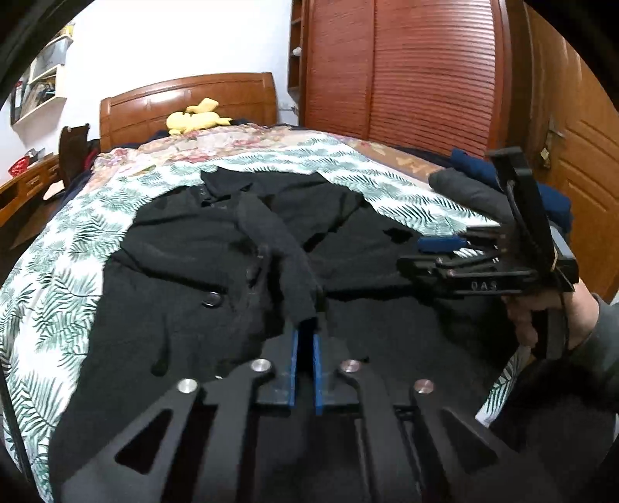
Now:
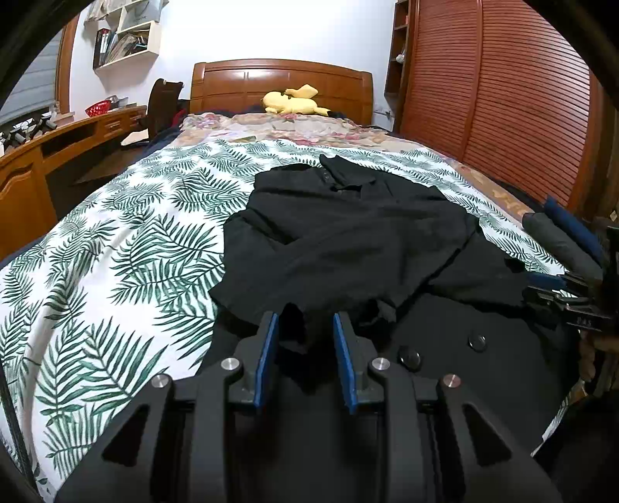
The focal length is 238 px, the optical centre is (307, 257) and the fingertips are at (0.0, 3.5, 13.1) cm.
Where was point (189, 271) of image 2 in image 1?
[79, 316]
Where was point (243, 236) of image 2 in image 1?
[109, 278]
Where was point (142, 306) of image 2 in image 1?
[51, 353]
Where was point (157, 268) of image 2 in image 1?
[59, 319]
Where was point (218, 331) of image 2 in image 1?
[91, 364]
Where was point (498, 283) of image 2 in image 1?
[364, 262]
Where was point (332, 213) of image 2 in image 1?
[193, 231]
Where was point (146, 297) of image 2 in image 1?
[53, 346]
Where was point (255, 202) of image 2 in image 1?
[124, 241]
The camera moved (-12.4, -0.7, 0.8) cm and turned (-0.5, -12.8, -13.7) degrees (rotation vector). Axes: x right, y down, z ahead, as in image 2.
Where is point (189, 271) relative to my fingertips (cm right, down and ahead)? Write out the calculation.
In image 1: (79, 316)
Lens distortion: too large to triangulate
Estimated depth ~ 24.9 cm
Right of the camera ~ -13.6 cm
Down from the camera ~ 1.5 cm
From the fingertips = (right, down, depth) - fingertips = (-13.6, 1.5, 24.9) - (0.0, 3.5, 13.1) = (-13.6, -2.0, 11.8) cm
If I closed now, would that point be between the fingertips? no
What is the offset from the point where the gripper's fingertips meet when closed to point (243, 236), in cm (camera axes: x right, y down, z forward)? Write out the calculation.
In image 1: (109, 278)
Lens distortion: too large to triangulate
Estimated depth ~ 28.2 cm
Right of the camera ~ -7.8 cm
Down from the camera ~ -2.5 cm
From the fingertips = (right, down, depth) - fingertips = (-7.8, -2.5, 28.2) - (0.0, 3.5, 13.1) = (-7.8, -6.0, 15.1) cm
If I closed now, would that point be between the fingertips? no
